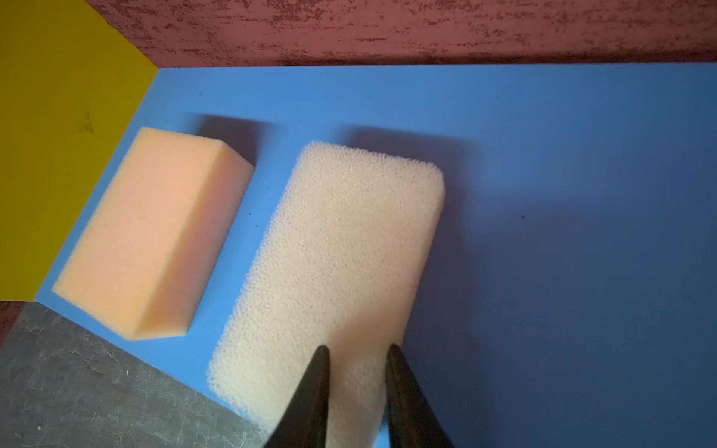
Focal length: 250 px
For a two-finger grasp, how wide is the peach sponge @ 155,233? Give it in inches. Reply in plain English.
I'd say 3.0 inches.
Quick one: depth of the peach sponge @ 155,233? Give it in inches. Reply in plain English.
Depth: 5.1 inches.
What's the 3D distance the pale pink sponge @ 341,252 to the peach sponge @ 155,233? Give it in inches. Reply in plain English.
Straight line: 4.0 inches.
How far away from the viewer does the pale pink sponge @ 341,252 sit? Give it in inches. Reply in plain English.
4.1 inches, roughly.
